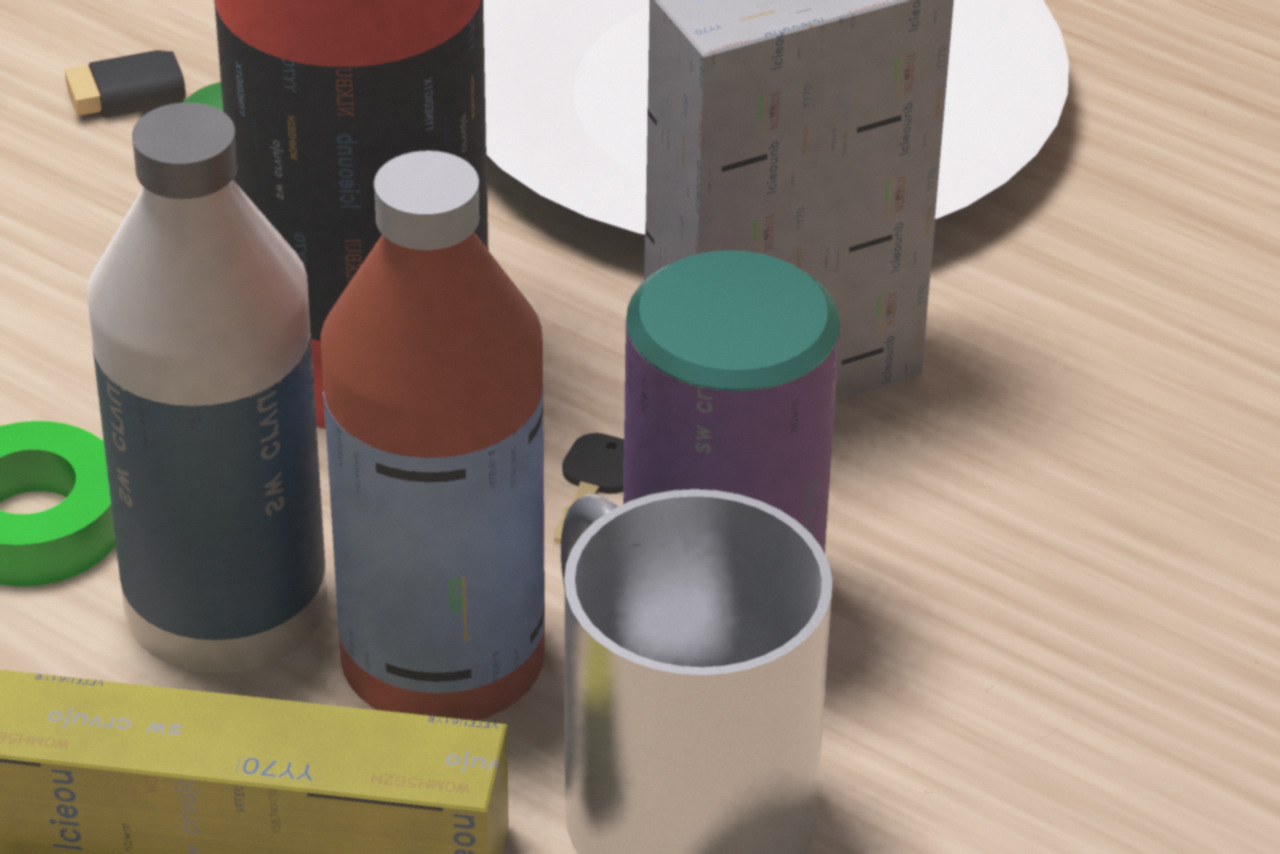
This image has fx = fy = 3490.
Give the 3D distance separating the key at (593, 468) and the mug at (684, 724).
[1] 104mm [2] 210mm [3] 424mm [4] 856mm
2
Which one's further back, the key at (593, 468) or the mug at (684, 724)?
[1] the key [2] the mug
1
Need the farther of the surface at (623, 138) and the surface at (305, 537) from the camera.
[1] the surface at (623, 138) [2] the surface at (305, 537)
1
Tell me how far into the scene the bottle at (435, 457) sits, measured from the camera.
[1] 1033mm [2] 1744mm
1
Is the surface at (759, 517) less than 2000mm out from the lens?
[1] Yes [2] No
1
